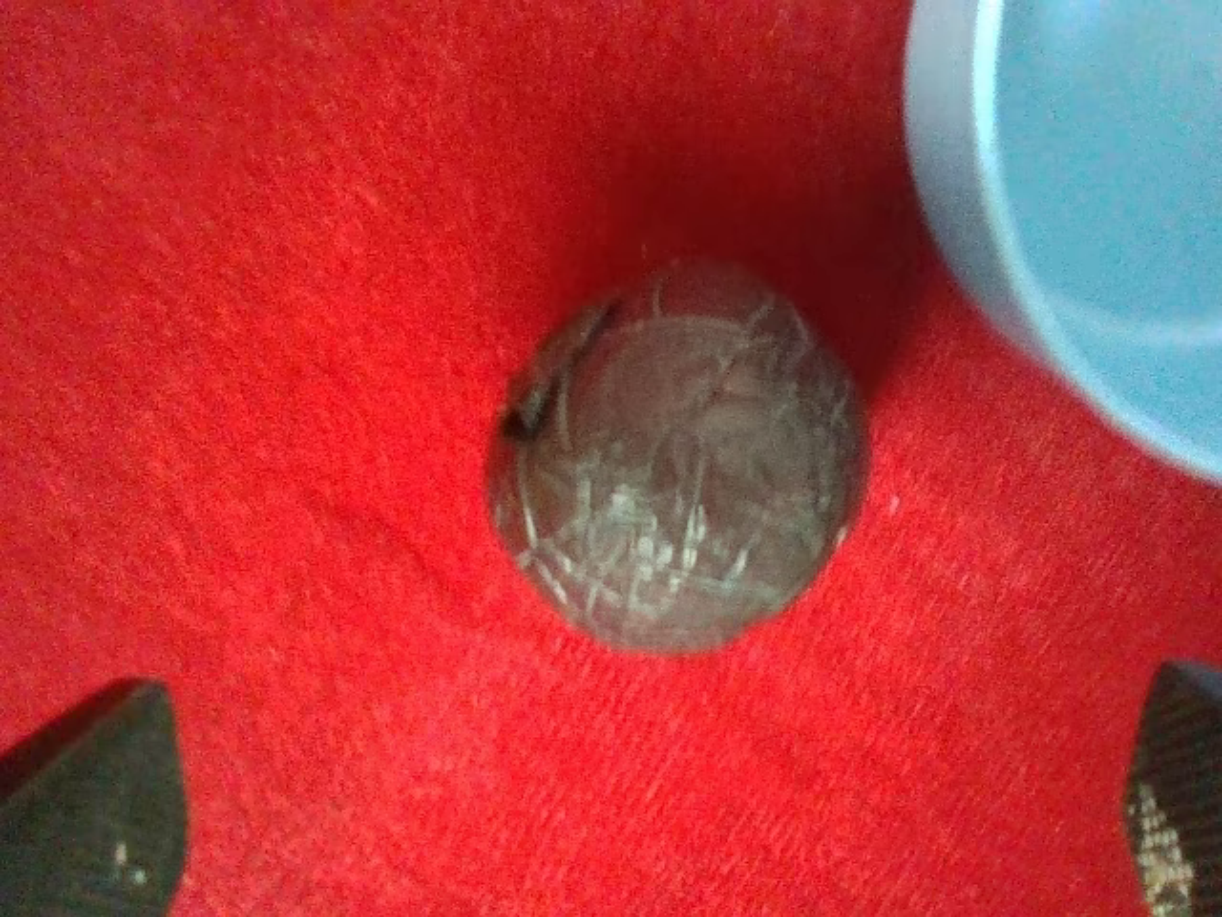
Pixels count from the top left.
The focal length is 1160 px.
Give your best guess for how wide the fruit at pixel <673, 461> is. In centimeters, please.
5.3 cm
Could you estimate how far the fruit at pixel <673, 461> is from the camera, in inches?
6.1 in
